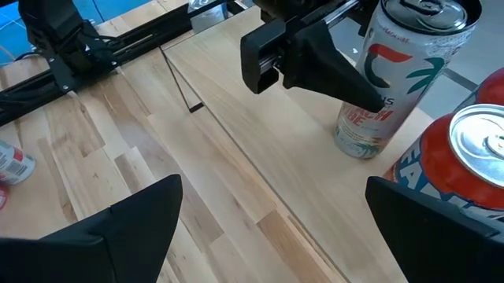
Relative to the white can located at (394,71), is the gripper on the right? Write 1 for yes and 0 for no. 0
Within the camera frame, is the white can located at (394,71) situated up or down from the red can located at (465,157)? up
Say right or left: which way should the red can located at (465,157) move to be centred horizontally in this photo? left
